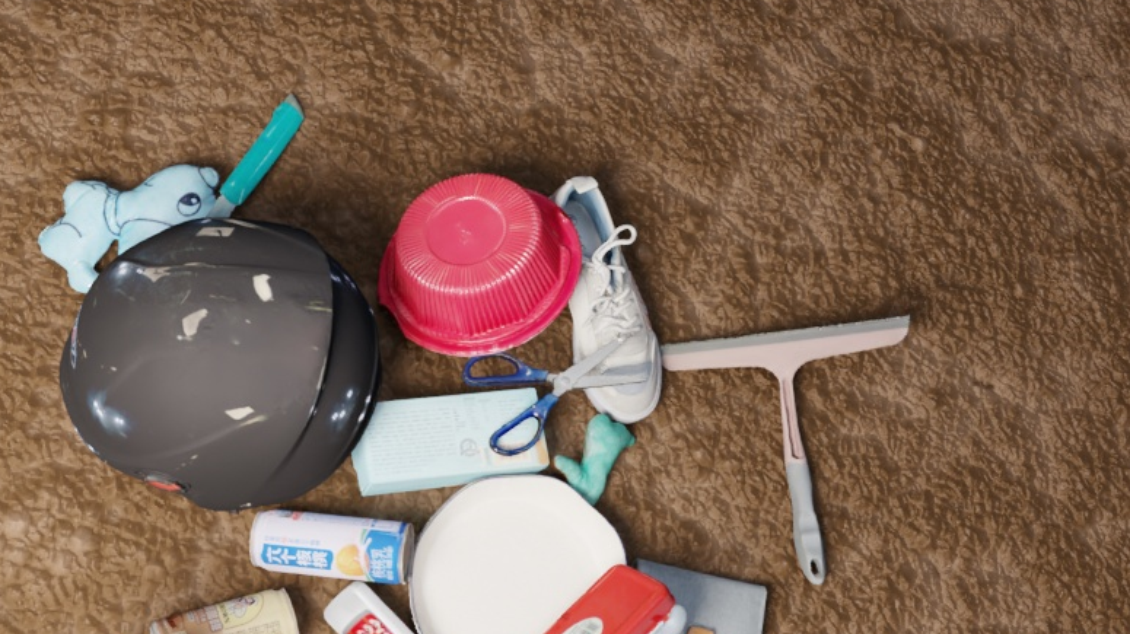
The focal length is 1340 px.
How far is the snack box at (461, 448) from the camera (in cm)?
121.9
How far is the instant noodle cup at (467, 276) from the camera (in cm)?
122.3
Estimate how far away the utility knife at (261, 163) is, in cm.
124.6
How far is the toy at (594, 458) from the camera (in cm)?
124.9
